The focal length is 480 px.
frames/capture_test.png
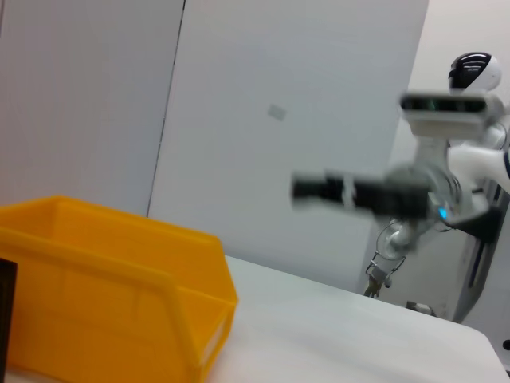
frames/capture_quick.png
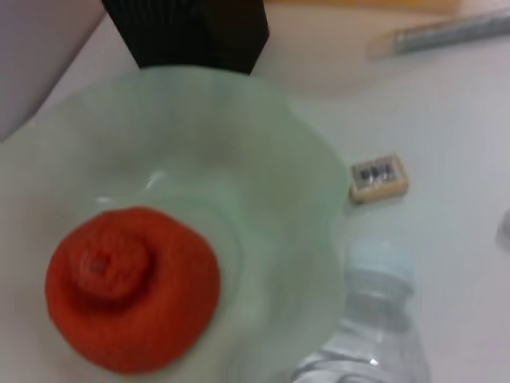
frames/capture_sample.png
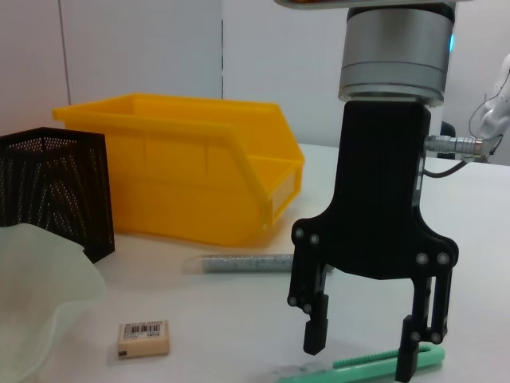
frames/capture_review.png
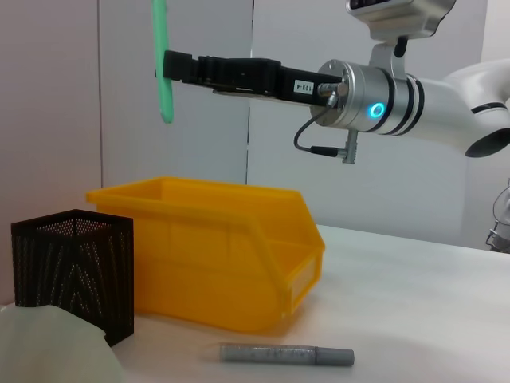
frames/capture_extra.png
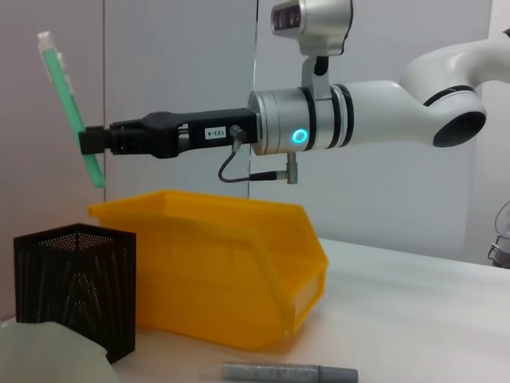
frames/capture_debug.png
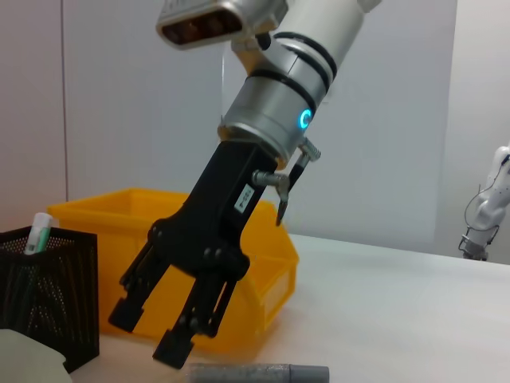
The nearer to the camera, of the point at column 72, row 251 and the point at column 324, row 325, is the point at column 72, row 251.
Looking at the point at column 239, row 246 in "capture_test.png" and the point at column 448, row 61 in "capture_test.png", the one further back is the point at column 448, row 61 in "capture_test.png".
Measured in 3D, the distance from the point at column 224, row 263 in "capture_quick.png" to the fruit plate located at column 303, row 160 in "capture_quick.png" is 7.7 centimetres.
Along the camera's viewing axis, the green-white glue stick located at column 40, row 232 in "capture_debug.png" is 42.5 centimetres out.
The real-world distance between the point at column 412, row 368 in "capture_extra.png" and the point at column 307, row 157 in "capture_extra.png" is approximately 52.1 centimetres.
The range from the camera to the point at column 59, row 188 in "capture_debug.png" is 57.5 centimetres.
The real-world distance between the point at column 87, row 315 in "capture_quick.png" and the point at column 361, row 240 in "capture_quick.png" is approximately 14.9 centimetres.
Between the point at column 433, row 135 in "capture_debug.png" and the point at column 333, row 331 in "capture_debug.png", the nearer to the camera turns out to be the point at column 333, row 331 in "capture_debug.png".
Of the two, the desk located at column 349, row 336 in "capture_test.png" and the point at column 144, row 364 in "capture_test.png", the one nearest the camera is the point at column 144, row 364 in "capture_test.png".
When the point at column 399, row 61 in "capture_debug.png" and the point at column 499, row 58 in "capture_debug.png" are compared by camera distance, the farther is the point at column 499, row 58 in "capture_debug.png".
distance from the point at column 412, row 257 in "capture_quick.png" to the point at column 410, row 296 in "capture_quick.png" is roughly 2.2 centimetres
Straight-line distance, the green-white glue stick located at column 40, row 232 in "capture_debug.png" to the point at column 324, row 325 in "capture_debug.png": 29.2 centimetres.
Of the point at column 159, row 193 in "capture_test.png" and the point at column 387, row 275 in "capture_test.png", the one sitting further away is the point at column 387, row 275 in "capture_test.png".
